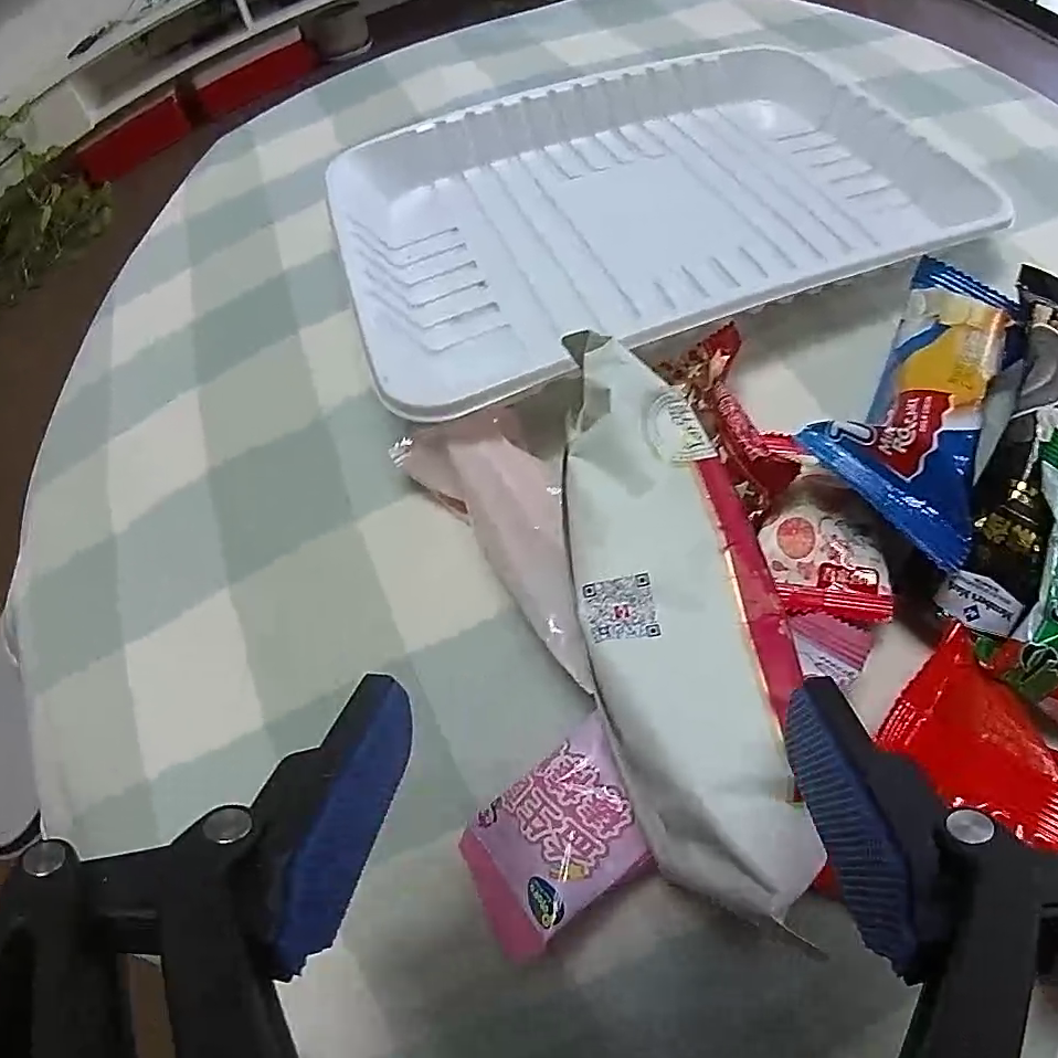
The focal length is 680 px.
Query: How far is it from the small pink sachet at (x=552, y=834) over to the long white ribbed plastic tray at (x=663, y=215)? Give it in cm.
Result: 26.8 centimeters
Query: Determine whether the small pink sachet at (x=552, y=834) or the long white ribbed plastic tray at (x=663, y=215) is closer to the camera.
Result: the small pink sachet
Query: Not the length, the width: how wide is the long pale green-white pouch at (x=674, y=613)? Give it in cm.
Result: 4.1 centimeters
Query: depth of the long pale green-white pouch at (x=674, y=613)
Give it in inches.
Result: 6.7 inches
